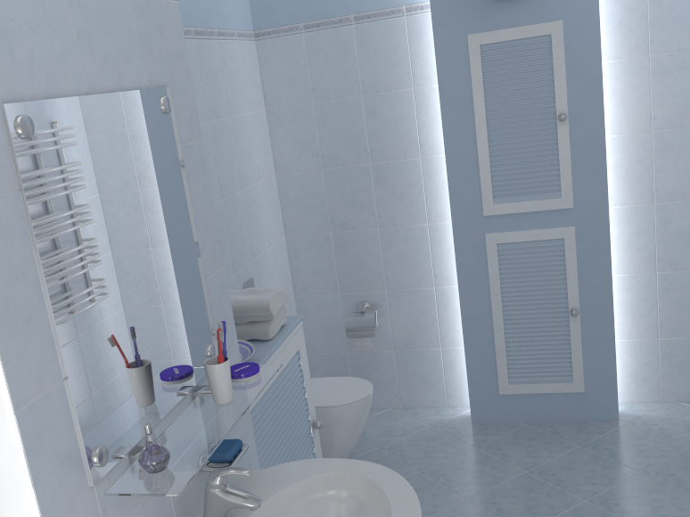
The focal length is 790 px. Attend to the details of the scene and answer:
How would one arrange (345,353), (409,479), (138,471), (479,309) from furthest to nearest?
(345,353), (479,309), (409,479), (138,471)

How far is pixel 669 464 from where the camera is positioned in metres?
3.37

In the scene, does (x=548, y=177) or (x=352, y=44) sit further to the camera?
(x=352, y=44)

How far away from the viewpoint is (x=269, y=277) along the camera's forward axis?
12.8 ft

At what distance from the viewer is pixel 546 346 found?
3.81 meters

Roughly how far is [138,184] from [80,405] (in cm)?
50

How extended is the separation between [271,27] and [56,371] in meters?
2.93

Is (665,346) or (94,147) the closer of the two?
(94,147)

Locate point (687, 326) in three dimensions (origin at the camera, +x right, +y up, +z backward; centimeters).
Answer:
(164, -33, -384)

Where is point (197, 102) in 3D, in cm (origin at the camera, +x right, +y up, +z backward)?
(-60, 63, -322)

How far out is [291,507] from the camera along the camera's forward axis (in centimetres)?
189

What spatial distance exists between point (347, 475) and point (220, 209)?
1710 mm

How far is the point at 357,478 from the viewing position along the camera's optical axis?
6.26 feet

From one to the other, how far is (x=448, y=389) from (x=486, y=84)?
5.22ft

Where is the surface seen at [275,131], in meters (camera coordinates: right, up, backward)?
(-0.36, 0.65, -4.05)

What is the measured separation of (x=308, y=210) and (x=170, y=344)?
244 centimetres

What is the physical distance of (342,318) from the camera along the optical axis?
4226 mm

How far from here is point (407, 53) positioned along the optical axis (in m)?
3.82

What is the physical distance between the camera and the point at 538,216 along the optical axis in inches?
145

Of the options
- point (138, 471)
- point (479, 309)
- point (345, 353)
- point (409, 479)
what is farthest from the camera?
point (345, 353)

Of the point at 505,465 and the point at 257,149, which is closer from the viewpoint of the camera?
the point at 505,465

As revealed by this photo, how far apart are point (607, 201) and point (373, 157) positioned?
1.13 m

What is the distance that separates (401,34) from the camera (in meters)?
3.80
